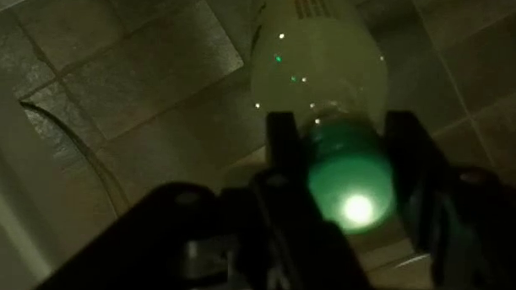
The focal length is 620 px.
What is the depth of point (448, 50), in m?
1.117
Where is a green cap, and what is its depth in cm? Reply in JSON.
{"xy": [350, 174], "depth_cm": 15.0}
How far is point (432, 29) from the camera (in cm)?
110.1
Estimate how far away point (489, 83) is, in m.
1.145
